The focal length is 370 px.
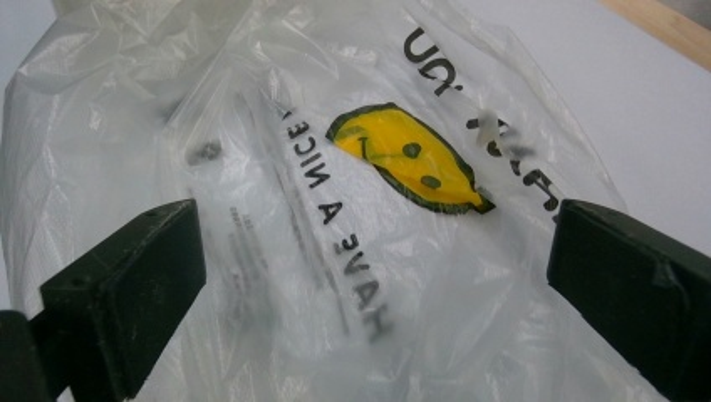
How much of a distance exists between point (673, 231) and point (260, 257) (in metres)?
0.229

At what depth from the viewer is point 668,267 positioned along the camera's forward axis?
0.206 feet

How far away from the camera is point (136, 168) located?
19.9 centimetres

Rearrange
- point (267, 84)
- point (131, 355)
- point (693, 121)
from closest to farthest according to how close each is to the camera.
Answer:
point (131, 355) < point (267, 84) < point (693, 121)

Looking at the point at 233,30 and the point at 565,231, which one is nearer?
the point at 565,231

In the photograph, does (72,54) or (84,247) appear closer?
(84,247)

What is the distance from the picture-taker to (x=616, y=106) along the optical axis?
253 mm

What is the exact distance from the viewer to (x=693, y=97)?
0.260 m

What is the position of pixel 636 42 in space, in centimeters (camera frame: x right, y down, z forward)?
(22.7, -12.7, 29.1)

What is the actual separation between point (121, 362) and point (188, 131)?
187 millimetres

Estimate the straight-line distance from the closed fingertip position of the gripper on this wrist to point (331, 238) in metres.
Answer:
0.087

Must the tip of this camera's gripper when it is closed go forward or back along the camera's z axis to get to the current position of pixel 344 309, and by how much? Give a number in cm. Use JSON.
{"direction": "forward", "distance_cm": 6.3}

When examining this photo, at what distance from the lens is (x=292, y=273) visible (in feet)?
0.603

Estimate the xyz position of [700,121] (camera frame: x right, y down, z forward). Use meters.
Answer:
(0.236, -0.054, 0.248)

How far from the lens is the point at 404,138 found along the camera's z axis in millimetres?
230

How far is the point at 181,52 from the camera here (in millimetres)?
211

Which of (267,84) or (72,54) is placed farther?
(267,84)

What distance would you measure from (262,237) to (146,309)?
12.8cm

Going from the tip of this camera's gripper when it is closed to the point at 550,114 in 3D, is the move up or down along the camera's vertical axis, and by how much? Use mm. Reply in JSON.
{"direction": "up", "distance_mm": 47}

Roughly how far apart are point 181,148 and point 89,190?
0.078m

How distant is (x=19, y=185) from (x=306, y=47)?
0.502 ft

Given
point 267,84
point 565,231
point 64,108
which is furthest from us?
point 267,84

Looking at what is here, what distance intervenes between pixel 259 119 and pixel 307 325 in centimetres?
13.5

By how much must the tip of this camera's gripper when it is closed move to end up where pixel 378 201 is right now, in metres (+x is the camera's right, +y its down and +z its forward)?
(0.005, -0.006, 0.096)

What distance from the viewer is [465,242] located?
195mm

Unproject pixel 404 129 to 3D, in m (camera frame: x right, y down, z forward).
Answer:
(0.032, -0.045, 0.234)

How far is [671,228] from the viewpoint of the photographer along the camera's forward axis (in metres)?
0.205
